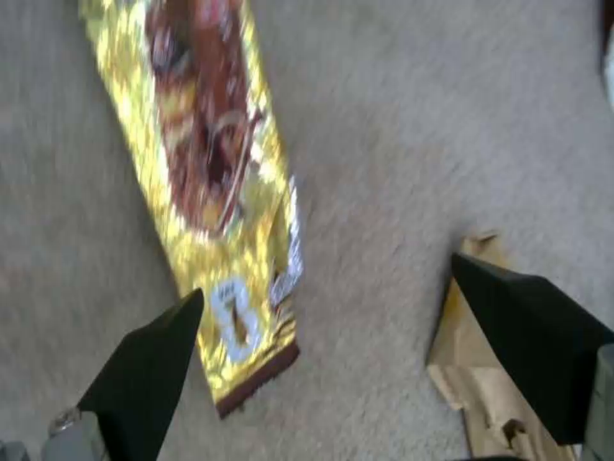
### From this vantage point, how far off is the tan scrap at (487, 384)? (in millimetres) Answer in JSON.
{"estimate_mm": 202}

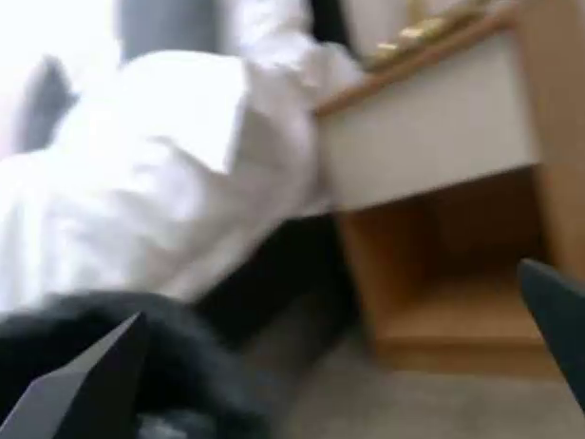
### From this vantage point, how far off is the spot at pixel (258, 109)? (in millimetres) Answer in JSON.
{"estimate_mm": 704}

